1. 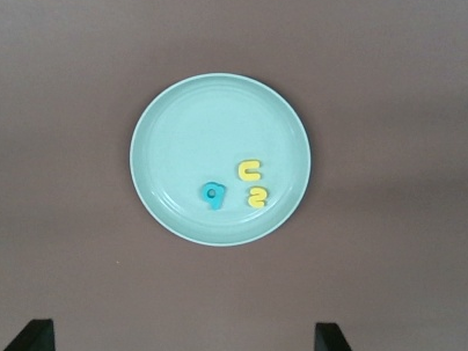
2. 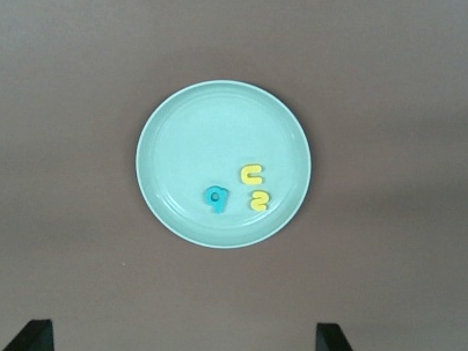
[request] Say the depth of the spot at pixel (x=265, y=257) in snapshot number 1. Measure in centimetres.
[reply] 55.3
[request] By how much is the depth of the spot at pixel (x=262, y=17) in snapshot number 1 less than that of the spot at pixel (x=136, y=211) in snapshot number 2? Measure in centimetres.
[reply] 9.2
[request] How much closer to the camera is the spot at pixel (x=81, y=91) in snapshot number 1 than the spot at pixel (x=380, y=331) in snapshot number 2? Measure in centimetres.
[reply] 9.0
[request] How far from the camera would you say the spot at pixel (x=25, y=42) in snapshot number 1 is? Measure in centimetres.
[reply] 48.0
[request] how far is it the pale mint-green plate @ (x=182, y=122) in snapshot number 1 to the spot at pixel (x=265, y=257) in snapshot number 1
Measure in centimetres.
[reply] 19.5
